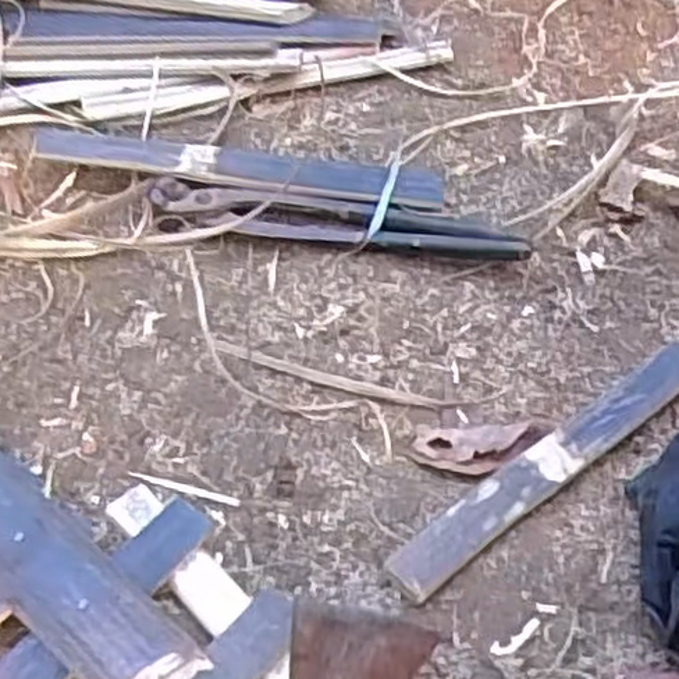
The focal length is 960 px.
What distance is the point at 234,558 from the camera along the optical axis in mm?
460

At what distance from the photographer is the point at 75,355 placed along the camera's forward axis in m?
0.527

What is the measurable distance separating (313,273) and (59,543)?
20.5cm

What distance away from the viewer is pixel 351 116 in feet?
2.026

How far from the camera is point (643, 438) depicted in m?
0.498

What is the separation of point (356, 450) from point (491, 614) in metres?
0.106

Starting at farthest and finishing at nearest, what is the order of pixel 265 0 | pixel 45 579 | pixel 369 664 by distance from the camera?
1. pixel 265 0
2. pixel 45 579
3. pixel 369 664

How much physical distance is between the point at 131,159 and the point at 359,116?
0.149 meters

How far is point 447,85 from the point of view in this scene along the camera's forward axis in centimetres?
63.5

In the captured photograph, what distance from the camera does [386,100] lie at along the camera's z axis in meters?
0.624

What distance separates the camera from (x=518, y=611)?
0.439m

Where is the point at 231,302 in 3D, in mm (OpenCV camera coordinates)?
(-60, -21, 540)

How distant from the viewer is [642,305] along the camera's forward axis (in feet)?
1.778

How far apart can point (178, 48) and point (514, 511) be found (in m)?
0.367

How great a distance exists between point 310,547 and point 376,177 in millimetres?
224

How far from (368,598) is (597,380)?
0.177 meters

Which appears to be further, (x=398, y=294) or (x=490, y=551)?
(x=398, y=294)

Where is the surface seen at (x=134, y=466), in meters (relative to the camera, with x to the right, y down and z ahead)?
(-0.103, 0.064, 0.492)

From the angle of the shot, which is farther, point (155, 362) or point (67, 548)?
point (155, 362)

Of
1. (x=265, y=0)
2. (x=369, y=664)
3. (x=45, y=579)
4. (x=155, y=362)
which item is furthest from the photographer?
(x=265, y=0)

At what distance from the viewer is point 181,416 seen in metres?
0.502

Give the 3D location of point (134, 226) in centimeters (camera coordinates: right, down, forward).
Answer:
(-12.1, -6.7, 57.2)
